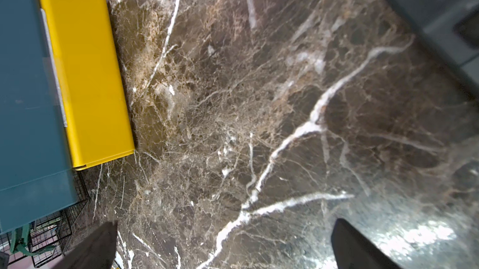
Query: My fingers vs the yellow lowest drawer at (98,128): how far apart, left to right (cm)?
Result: Looks like 13.9 centimetres left.
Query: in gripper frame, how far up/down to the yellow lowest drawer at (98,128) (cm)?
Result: Move 3.5 centimetres down.
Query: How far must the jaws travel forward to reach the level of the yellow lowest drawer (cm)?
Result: Approximately 14.4 centimetres.
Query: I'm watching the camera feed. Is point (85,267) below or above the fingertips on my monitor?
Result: Point (85,267) appears below the fingertips in the image.
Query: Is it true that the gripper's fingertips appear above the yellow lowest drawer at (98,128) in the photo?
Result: No.
